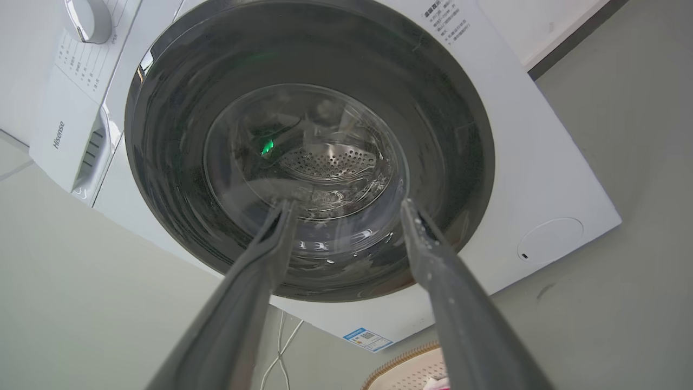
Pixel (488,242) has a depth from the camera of 0.48 m.
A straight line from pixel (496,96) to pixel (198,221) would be 0.48 m long.
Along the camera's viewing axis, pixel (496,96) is 0.33 m out.
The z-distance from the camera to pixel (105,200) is 0.45 m.
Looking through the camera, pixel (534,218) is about 0.45 m away.
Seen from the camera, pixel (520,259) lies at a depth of 0.51 m.
